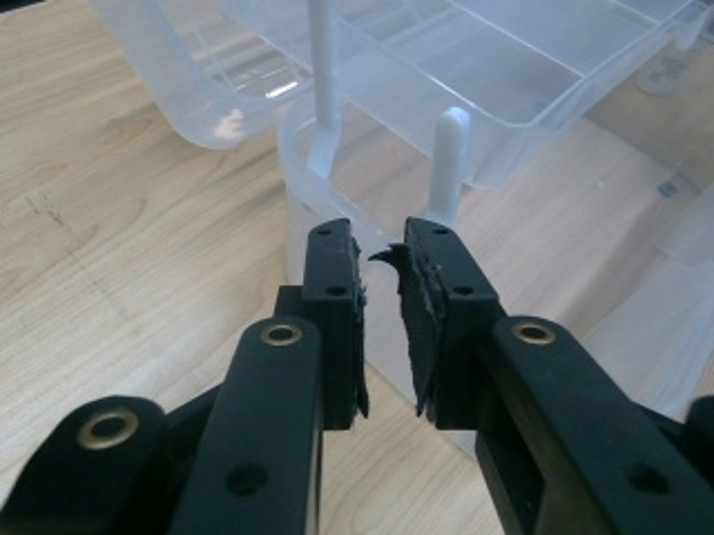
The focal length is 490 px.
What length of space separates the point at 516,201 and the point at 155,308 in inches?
9.90

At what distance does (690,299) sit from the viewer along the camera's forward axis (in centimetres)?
21.9

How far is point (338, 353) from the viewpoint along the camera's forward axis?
0.277ft

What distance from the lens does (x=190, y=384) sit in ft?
0.798

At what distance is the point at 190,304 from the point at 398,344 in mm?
118

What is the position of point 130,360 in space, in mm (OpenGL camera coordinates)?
(-117, -48, -245)

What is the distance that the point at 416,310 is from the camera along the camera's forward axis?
3.88 inches

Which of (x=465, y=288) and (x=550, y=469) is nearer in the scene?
(x=550, y=469)

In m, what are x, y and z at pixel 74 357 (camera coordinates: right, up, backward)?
(-0.144, -0.046, -0.242)

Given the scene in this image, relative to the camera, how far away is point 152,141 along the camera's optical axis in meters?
0.332

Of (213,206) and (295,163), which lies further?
(213,206)

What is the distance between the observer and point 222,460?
5.3 cm

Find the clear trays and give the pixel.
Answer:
(541, 67)

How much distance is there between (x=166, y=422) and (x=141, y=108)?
34.7 cm

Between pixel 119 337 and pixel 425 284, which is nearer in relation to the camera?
pixel 425 284

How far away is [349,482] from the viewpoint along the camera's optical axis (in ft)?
0.751

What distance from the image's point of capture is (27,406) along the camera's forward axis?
22.6 centimetres

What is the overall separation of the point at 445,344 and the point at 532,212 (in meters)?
0.288
